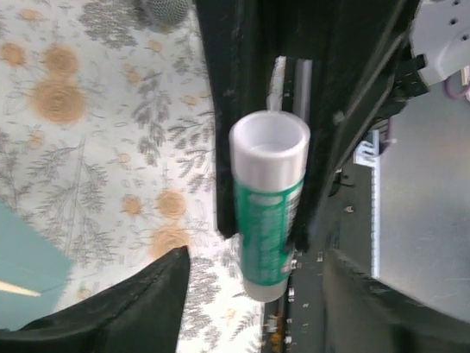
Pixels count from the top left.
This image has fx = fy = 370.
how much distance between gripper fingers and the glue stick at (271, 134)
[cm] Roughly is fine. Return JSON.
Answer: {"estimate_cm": 7}
